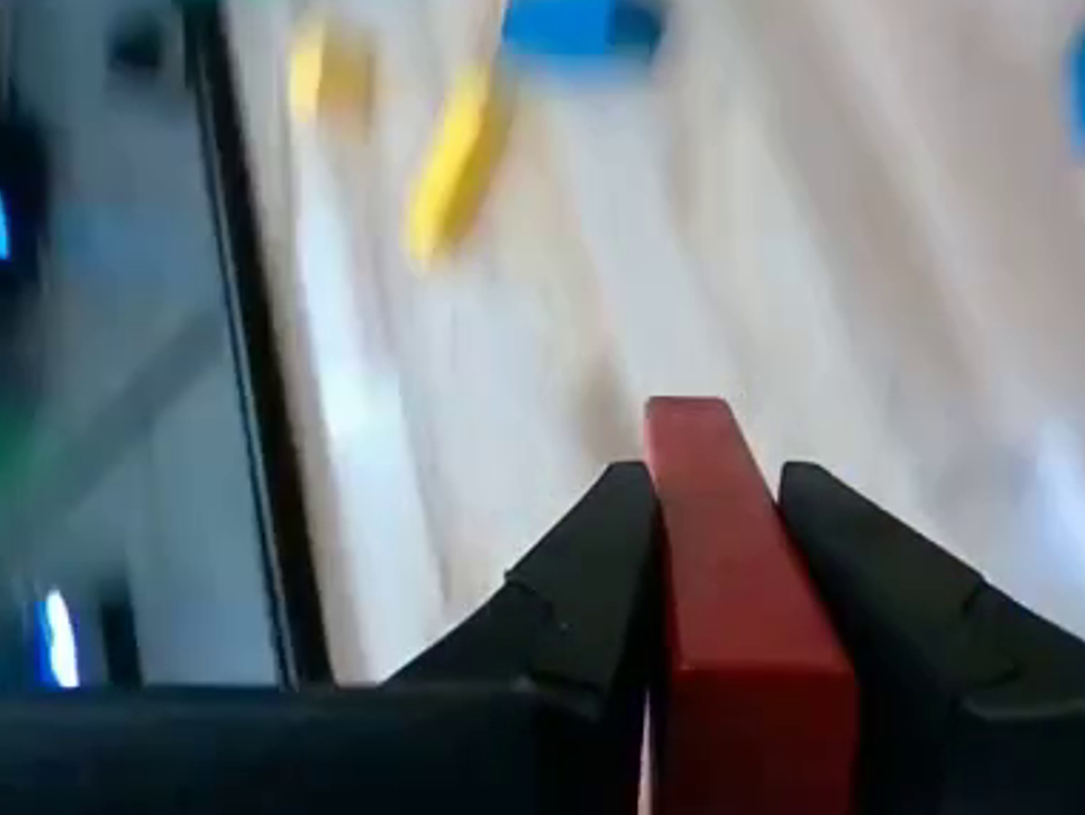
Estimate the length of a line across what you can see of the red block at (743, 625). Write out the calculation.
Actual size: about 1.3 cm
Edge pixels: (667, 626), (829, 624)
Size in pixels = sqrt((829 - 667)^2 + (626 - 624)^2) = 162 px
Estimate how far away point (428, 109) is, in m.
0.455
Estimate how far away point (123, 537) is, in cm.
252.4
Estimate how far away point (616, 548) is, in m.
0.080
